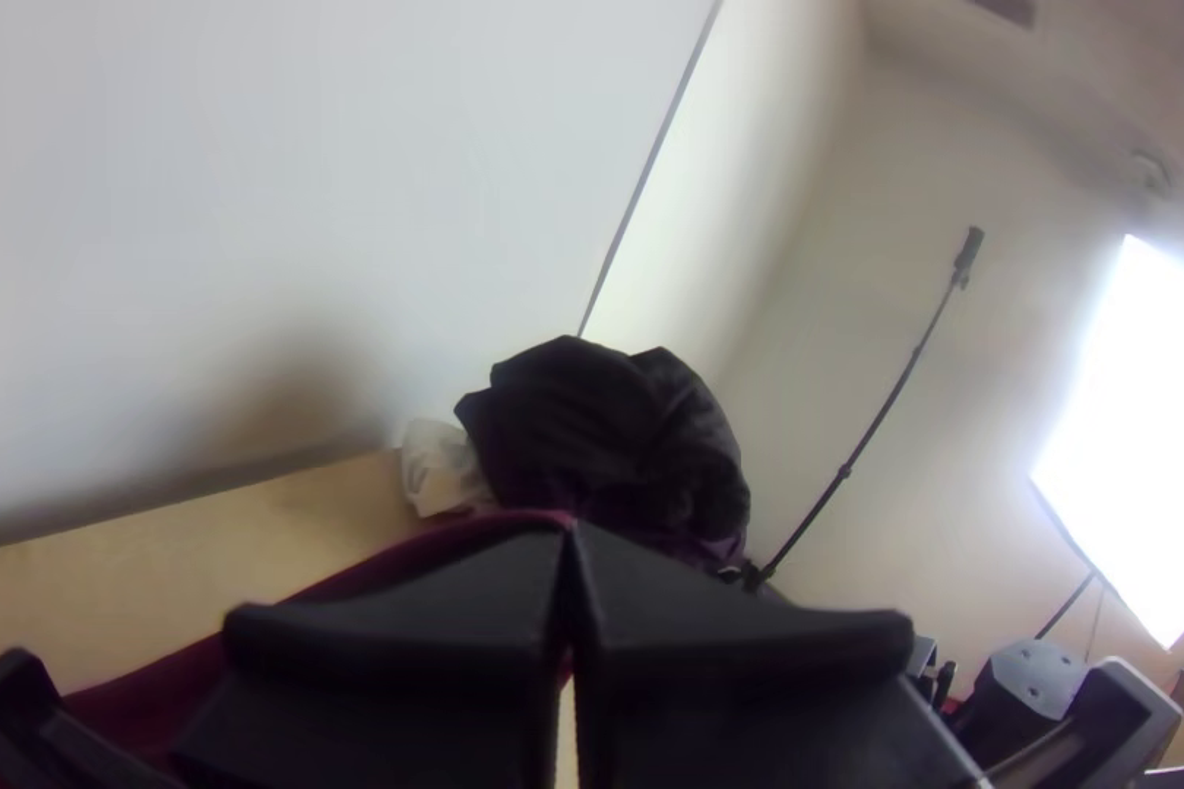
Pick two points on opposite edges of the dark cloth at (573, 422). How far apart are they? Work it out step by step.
Real size ≈ 27.5 cm
Edge pixels: (476, 392), (743, 477)
Size in pixels = √((743 - 476)² + (477 - 392)²) = 280 px
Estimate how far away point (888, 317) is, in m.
1.336
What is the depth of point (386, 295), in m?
0.594
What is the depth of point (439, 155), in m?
0.527
